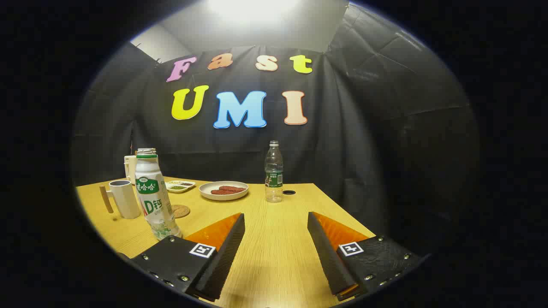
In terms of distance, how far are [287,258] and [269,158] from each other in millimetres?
333

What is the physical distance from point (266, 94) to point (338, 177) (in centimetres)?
78.7

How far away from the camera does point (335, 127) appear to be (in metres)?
0.824

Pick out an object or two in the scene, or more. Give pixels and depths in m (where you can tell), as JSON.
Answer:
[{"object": "counter", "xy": [274, 239], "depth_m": 0.225}, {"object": "cup", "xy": [124, 199]}]

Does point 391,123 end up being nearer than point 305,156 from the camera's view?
Yes

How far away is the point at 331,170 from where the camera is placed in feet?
2.782

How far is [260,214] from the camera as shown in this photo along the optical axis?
0.341 meters

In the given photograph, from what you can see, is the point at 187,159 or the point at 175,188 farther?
the point at 187,159

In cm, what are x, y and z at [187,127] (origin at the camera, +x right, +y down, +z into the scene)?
(-63.1, -25.9, 81.6)

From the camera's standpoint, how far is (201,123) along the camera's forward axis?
82.3cm

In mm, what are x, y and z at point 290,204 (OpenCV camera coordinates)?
(38, 162, 417)

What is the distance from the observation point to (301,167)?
89.8 centimetres

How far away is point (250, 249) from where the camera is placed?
18.9cm

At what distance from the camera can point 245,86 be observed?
83.7 centimetres

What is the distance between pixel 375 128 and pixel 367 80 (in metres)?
0.307

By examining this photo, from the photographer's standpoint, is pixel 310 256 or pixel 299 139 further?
pixel 299 139

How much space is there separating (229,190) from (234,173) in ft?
1.237

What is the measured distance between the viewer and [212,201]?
40.4cm
